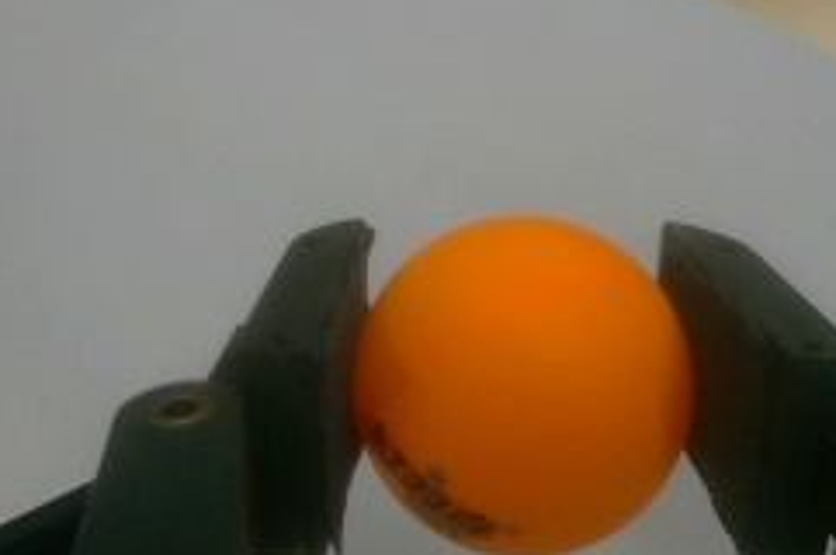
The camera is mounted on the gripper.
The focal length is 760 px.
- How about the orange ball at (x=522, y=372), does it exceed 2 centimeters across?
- yes
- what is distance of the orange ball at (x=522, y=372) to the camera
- 7.2 centimeters
